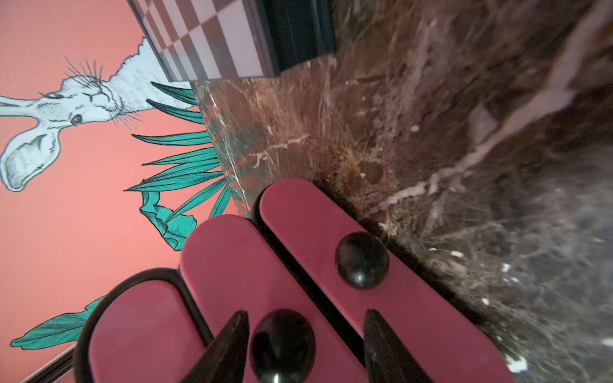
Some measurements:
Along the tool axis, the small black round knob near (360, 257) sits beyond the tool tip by 1in.
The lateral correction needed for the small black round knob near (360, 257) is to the right.
